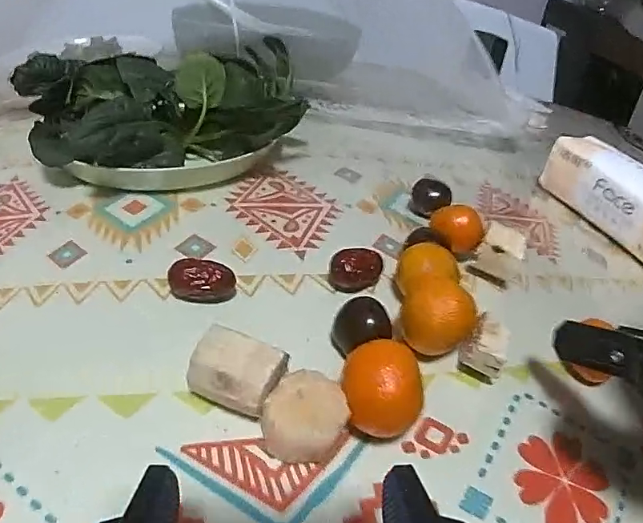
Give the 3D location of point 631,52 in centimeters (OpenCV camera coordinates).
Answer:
(102.2, -73.7, 129.2)

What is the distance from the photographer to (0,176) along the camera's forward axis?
296mm

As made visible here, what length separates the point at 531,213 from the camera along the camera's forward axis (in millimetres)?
378

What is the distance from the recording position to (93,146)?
0.252m

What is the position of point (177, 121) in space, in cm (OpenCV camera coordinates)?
(-9.1, -9.3, 30.1)

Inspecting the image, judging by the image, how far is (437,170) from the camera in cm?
40.0

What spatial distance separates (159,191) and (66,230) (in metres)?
0.067

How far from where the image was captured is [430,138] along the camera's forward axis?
456mm

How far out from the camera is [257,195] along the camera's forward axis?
1.029ft

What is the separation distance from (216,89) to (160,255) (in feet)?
0.418

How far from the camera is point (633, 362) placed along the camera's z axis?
0.527ft

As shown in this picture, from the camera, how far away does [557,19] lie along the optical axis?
4.592ft

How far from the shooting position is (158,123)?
0.939 feet

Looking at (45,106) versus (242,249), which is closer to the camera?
(242,249)

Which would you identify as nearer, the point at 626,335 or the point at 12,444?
the point at 12,444

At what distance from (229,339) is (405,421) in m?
0.071

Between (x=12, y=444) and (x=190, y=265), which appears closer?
(x=12, y=444)

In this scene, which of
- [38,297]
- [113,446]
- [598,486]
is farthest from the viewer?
[38,297]

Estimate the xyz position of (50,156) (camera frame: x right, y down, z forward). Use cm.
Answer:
(-16.9, -7.3, 27.5)

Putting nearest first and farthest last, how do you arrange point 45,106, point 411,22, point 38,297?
point 38,297 → point 45,106 → point 411,22

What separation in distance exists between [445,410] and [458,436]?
0.014m

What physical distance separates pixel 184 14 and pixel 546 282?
41.5 cm

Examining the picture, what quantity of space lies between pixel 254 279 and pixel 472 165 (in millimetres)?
268
